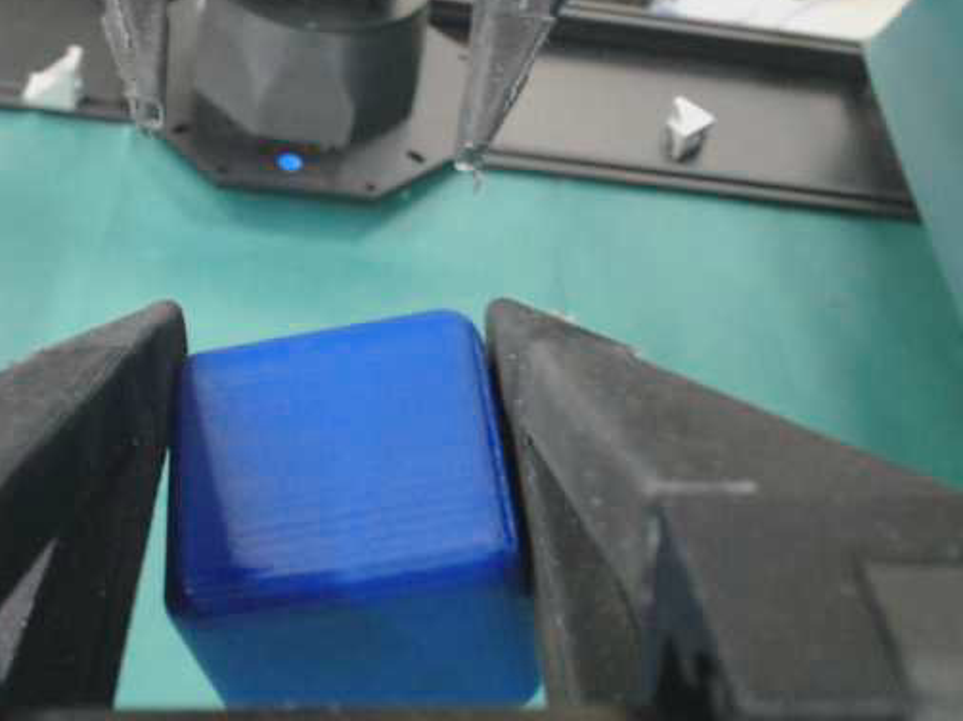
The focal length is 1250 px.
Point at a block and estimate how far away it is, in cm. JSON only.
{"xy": [347, 567], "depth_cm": 13.1}
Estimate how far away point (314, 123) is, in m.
0.63
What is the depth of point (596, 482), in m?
0.11
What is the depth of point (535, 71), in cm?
72.3
